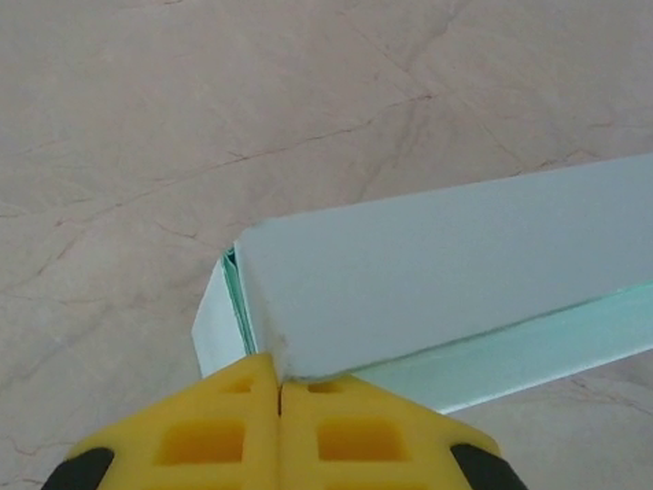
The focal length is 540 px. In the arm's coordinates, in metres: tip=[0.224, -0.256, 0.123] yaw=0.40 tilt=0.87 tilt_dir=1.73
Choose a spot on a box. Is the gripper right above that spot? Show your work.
Box: at (489, 266)
Going straight down, the gripper lands at: (197, 395)
Offset right in the image ≈ 0.038 m
Offset up in the image ≈ 0.021 m
Image right, in the arm's axes = (cos(yaw), sin(yaw)) = (cos(0.40), sin(0.40)) = (0.921, 0.389)
Image up, in the arm's axes = (-sin(yaw), cos(yaw)) = (-0.389, 0.921)
Move = offset right × image right + offset up × image up = 0.038 × (0.921, 0.389) + 0.021 × (-0.389, 0.921) = (0.027, 0.034) m
Target = tip + move = (0.224, -0.256) + (0.027, 0.034) = (0.251, -0.222) m
Distance to move = √(0.027² + 0.034²) = 0.043 m
Lined up (within 0.02 m)? 0.043 ≥ 0.02, so no
